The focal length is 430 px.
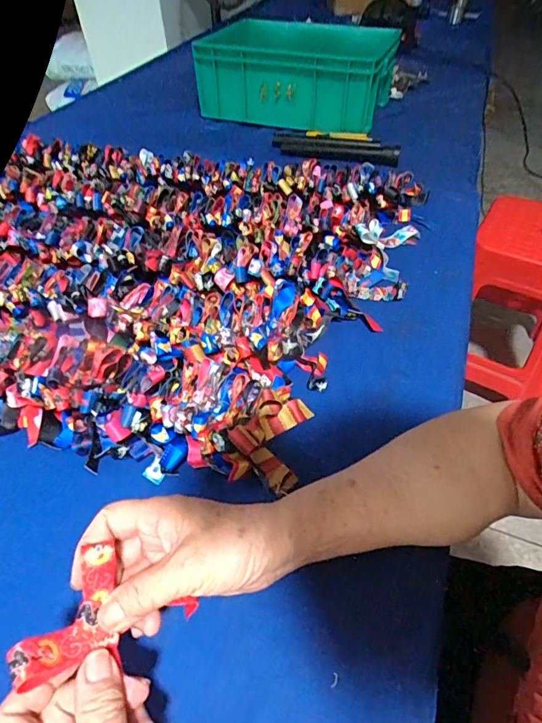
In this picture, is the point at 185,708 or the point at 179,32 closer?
the point at 185,708

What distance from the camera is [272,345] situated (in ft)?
1.534

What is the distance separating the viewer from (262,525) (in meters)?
0.289

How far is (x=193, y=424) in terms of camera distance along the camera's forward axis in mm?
402

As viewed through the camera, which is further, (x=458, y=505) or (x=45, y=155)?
(x=45, y=155)

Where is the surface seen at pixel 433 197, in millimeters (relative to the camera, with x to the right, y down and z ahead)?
(278, -281, 734)

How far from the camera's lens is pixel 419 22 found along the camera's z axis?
1.126 metres

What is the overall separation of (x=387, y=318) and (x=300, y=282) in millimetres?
120

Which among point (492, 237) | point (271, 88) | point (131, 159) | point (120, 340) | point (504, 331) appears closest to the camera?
point (120, 340)

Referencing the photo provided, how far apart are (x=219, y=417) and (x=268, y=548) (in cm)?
17.1

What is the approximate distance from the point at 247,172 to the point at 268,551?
2.119ft

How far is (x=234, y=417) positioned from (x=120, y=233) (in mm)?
372

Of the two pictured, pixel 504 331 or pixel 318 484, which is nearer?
pixel 318 484

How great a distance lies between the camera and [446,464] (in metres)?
0.337

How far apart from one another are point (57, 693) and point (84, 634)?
0.099ft

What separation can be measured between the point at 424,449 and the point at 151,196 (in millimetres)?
594

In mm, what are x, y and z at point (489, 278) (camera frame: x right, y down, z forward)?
(532, -202, 1045)

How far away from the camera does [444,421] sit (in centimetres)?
37.0

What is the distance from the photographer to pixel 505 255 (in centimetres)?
102.1

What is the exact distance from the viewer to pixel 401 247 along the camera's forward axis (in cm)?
64.3

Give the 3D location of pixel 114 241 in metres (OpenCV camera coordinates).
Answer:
(-0.233, -0.179, 0.637)

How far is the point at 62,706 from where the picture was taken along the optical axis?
0.243m

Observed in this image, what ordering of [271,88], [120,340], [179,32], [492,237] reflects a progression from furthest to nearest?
[179,32]
[492,237]
[271,88]
[120,340]
